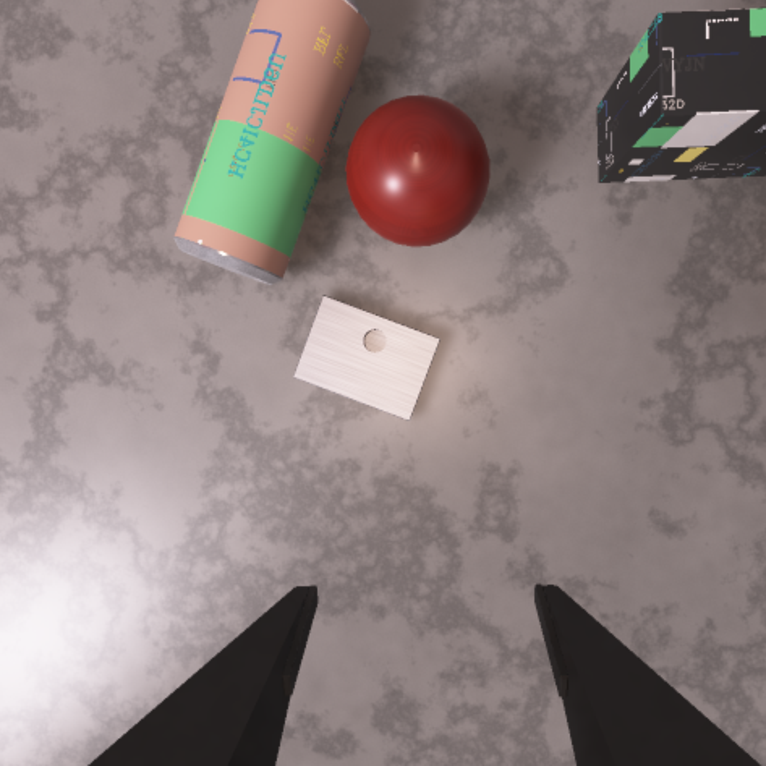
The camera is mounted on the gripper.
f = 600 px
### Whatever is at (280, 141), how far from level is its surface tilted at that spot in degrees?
28

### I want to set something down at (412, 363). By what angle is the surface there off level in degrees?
0

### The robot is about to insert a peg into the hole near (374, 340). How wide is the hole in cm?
1.2

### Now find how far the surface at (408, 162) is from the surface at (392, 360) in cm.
10.0

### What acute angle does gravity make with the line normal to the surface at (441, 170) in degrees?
24

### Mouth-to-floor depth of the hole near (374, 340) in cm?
0.7

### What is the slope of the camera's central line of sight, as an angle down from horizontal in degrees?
85

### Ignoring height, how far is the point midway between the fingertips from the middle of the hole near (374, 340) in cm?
7.4

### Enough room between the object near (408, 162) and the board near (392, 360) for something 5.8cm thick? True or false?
false

